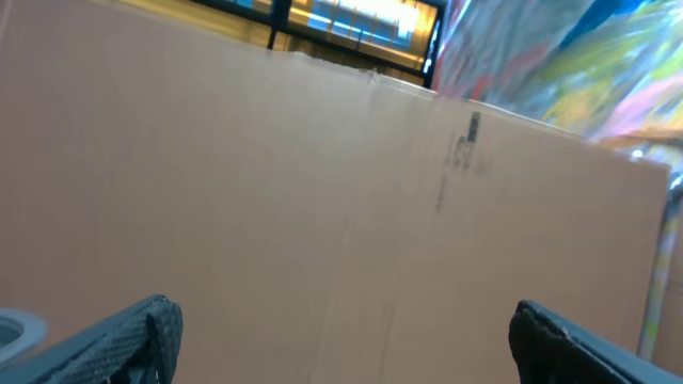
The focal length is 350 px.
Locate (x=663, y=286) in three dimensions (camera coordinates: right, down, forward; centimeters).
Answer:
(84.5, 24.6, 90.5)

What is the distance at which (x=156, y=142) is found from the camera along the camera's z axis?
612 millimetres

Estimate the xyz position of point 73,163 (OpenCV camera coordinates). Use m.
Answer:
(-0.460, -0.050, 0.585)

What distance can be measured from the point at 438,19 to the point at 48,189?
302.1 cm

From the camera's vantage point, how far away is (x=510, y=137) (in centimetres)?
76.0

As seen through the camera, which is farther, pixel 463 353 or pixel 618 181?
pixel 618 181

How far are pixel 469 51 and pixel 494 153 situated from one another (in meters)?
1.867

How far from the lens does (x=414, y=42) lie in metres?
2.845

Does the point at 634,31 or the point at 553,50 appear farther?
the point at 553,50

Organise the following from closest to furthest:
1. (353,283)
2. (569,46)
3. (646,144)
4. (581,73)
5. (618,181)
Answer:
(353,283) → (618,181) → (646,144) → (581,73) → (569,46)

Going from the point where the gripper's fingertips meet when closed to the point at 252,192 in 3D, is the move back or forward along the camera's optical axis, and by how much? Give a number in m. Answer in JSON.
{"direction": "forward", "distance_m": 0.552}

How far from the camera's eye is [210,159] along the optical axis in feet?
2.071

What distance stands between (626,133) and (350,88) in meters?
1.010

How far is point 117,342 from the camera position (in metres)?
0.073

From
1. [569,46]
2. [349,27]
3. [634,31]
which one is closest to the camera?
[634,31]

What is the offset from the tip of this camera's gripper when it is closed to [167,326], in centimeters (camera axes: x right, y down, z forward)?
(-4.6, 0.2, -0.3)

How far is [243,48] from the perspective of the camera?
642 millimetres

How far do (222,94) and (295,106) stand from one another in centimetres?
13.4

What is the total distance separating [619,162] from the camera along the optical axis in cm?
82.1

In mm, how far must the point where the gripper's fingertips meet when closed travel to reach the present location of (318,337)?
632

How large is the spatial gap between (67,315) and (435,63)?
285.0 centimetres

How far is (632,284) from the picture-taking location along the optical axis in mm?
828

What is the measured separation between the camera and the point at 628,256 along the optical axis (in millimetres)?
826

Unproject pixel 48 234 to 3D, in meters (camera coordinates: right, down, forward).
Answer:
(-0.497, 0.070, 0.579)

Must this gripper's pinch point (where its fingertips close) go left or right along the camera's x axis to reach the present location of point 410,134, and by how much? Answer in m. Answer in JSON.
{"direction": "right", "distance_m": 0.140}

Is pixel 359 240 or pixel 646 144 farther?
pixel 646 144

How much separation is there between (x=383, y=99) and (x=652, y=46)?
3.500 feet
